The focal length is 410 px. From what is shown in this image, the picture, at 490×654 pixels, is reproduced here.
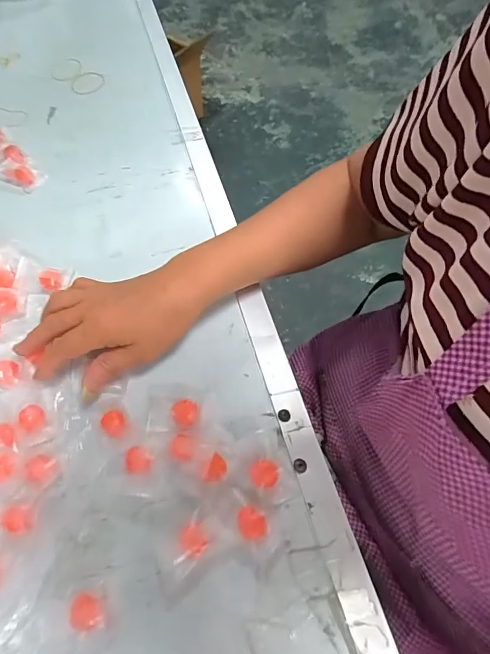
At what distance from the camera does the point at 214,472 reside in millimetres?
311

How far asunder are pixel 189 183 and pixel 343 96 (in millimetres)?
1426

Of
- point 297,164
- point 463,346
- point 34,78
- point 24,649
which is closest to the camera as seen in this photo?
point 463,346

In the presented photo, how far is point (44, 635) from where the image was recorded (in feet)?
0.86

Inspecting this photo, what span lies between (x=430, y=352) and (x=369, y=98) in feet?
5.41

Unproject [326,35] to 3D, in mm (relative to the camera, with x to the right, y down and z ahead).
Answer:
(367, -1364, 1943)

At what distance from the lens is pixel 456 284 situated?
0.23 metres

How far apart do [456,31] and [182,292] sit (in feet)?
7.18

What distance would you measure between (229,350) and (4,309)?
0.693 ft

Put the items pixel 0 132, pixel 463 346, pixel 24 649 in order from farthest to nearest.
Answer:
pixel 0 132 → pixel 24 649 → pixel 463 346

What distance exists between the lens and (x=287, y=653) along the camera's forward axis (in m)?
0.27

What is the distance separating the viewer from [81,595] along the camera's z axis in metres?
0.27

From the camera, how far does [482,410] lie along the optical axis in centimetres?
21.8

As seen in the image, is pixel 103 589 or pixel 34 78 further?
pixel 34 78

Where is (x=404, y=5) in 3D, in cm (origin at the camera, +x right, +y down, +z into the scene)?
(77.2, -159.3, 210.1)

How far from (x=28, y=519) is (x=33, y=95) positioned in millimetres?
553

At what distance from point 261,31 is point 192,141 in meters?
1.85

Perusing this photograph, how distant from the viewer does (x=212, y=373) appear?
35.7cm

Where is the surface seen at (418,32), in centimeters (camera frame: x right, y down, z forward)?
(75.7, -131.6, 190.2)

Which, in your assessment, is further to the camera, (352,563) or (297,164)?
(297,164)

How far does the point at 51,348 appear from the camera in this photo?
315 millimetres

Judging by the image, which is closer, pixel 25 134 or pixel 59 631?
pixel 59 631

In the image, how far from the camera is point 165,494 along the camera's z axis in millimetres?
309
